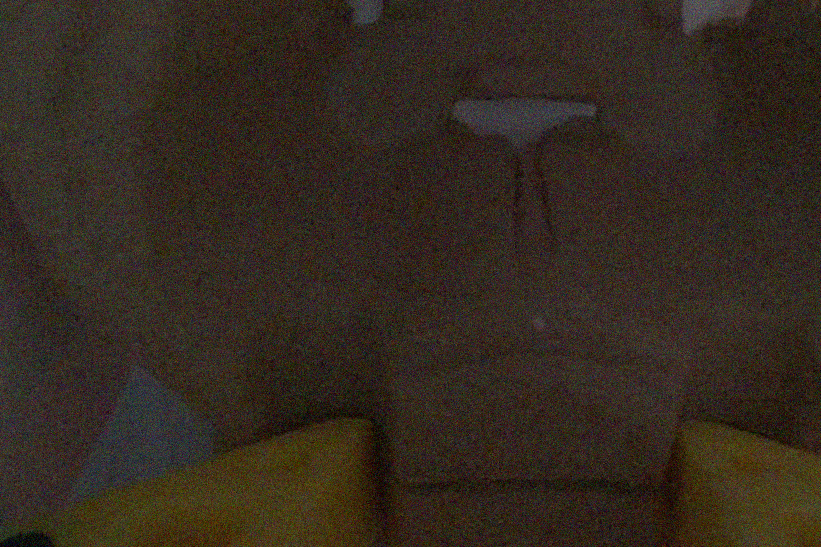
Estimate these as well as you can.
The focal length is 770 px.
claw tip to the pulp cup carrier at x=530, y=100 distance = 5 cm
